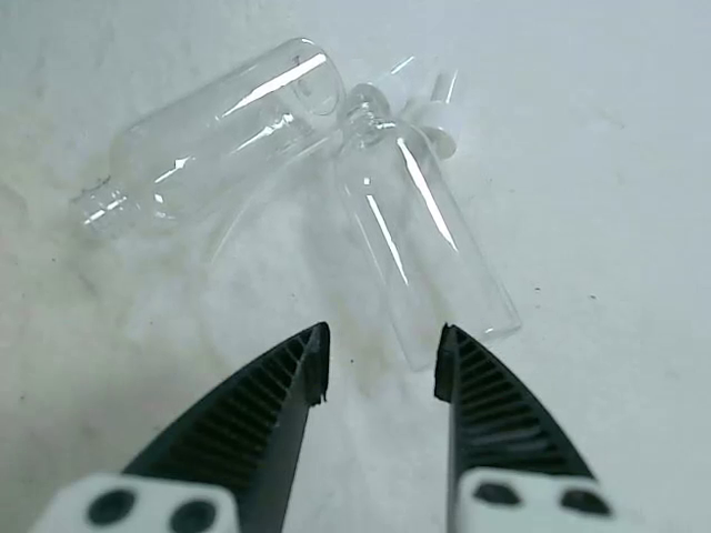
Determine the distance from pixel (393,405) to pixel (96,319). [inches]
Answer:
About 4in, straight-line.
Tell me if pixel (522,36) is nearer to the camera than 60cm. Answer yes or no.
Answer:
Yes
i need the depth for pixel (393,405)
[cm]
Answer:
Maybe 18cm.
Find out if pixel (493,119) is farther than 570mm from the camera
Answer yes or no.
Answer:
No
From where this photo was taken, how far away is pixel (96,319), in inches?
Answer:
Pixel (96,319) sits about 7in away.
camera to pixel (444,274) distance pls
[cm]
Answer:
Depth: 21cm.
